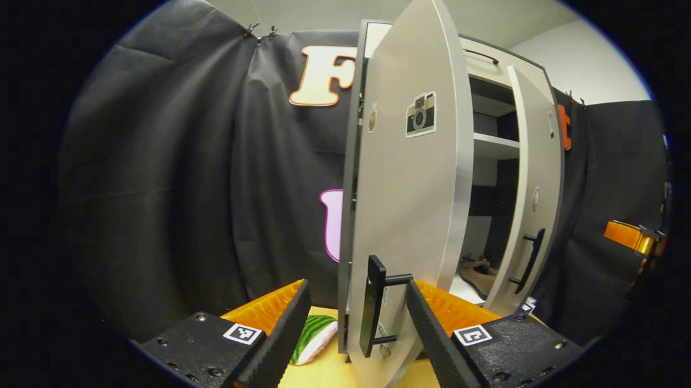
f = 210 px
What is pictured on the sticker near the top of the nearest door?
It is a picture of a camera.
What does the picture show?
A gripper with orange fingers is at the black handle of an open pale cabinet door, with black sheeting and large decorative letters behind it.
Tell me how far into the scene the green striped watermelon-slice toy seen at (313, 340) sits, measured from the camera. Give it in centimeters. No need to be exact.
That's 44 cm.
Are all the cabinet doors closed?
No, the cabinet doors are open.
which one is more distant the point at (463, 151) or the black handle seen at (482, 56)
My answer is the black handle seen at (482, 56).
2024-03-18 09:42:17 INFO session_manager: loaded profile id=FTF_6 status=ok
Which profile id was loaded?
The loaded profile id was FTF_6.
